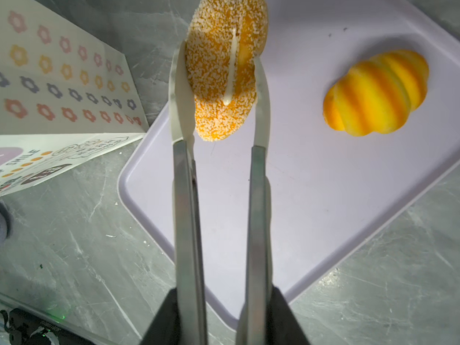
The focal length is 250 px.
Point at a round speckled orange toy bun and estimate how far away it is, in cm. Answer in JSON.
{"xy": [229, 22], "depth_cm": 14.8}
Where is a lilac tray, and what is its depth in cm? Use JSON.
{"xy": [343, 181], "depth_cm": 27.2}
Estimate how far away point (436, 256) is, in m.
0.255
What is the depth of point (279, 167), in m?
0.291
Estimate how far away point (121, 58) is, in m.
0.325
